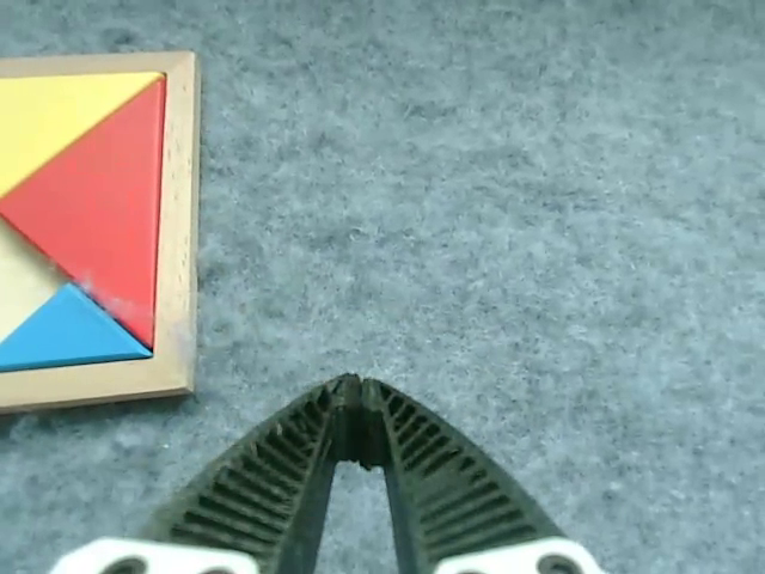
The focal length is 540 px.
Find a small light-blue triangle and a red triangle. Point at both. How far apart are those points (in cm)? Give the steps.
Small light-blue triangle: pixel (69, 331), depth ≈ 15.0 cm
Red triangle: pixel (86, 208), depth ≈ 16.4 cm
Gap in the image plane ≈ 3.6 cm
Depth gap = 16.4 - 15.0 = 1.4 cm
Straight-line distance = √(gap in the image plane² + depth gap²) = √(3.6² + 1.4²) = 3.9 cm
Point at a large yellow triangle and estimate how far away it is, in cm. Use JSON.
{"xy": [46, 113], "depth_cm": 17.6}
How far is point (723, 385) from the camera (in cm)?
16.5
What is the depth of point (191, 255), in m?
0.164
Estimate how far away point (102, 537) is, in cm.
13.9
